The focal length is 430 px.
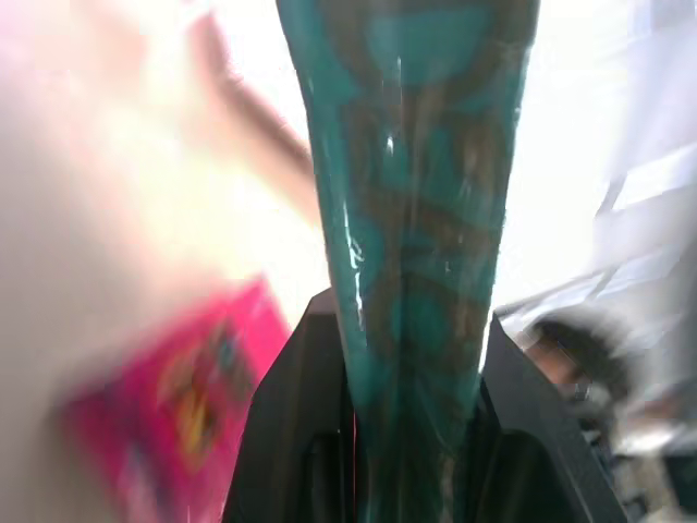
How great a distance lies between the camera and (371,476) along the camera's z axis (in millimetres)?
63

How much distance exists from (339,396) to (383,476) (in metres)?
0.015

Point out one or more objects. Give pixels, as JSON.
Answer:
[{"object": "book", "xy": [419, 218]}]

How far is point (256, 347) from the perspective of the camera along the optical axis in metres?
0.228

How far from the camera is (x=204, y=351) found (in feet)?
0.635

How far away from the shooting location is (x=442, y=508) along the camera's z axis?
6.2 centimetres

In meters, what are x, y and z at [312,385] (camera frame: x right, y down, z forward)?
(-0.005, 0.017, 0.061)

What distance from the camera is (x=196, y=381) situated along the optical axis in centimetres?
17.9

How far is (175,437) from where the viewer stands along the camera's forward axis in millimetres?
156

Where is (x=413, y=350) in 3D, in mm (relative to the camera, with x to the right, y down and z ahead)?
(9, 12, 58)

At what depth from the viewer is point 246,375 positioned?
0.692 ft

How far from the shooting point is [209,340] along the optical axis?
201mm
